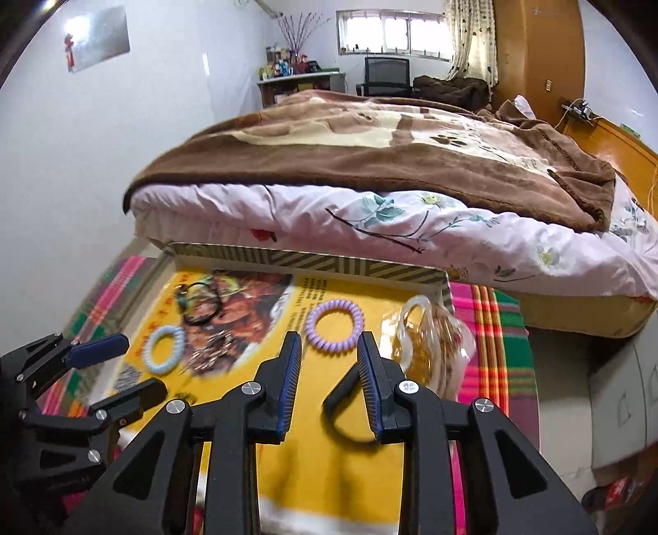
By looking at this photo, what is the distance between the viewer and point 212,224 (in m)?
0.58

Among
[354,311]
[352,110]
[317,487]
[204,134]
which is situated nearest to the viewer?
[317,487]

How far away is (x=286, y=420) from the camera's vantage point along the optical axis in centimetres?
7.4

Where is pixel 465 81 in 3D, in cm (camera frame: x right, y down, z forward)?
(122.3, -172.3, 148.1)

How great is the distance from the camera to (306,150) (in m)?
0.66

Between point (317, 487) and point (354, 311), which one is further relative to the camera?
point (354, 311)

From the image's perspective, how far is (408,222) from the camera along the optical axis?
0.43 meters

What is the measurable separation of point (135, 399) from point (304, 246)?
1.452 feet

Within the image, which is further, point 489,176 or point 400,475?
point 489,176

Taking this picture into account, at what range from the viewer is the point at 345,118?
0.82 meters

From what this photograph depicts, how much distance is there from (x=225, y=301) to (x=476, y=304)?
262 millimetres

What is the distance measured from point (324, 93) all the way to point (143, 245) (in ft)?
5.00

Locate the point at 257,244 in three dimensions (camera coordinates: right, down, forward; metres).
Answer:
(-0.162, -0.074, 0.573)

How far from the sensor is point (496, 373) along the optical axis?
175 millimetres

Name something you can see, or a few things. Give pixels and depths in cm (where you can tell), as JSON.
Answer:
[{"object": "clear glass dish", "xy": [432, 346]}, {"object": "yellow printed box lid", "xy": [341, 473], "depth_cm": 13.7}, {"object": "brown blanket", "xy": [370, 144], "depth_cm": 67.8}, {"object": "purple coil tie", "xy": [335, 325]}]

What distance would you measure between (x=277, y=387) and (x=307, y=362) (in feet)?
0.40

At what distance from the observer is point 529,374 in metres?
0.17

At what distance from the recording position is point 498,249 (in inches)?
15.08
